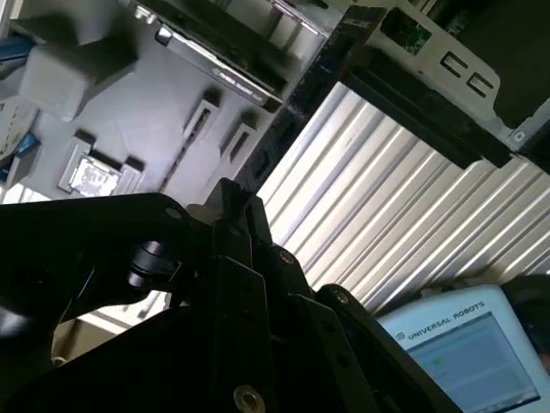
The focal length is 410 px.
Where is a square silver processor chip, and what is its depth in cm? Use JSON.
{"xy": [93, 178], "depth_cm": 35.0}
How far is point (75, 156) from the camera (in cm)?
34.3
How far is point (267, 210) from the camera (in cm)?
38.5
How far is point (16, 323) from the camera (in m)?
0.065
